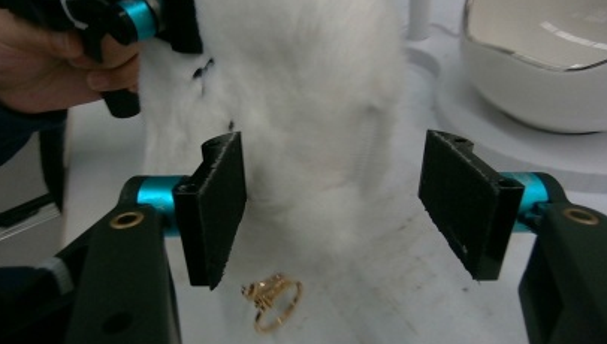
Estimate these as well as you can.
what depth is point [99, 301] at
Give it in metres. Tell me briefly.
Roughly 0.051 m.
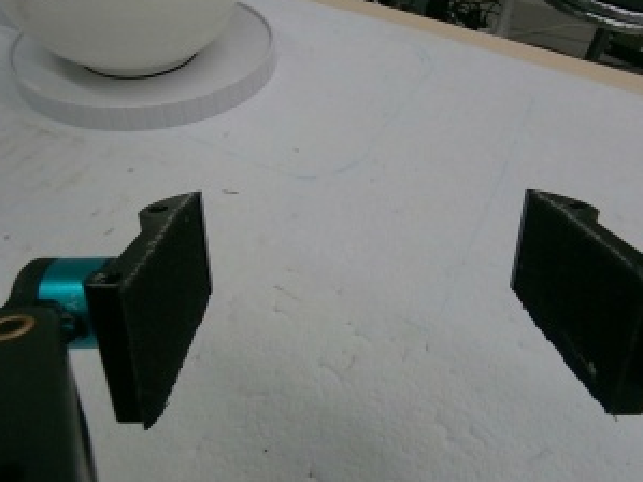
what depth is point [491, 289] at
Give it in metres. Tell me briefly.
Roughly 0.200 m.
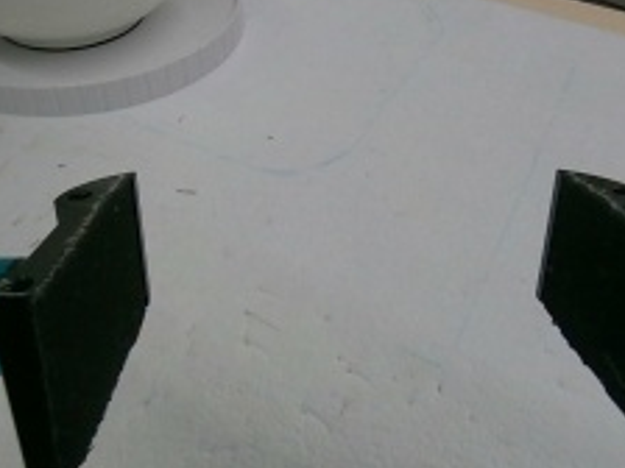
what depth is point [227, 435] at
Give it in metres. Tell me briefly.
Roughly 0.169 m.
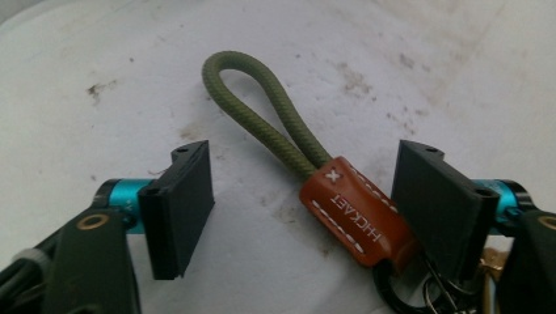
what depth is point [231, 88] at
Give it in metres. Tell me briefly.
Roughly 0.131 m.
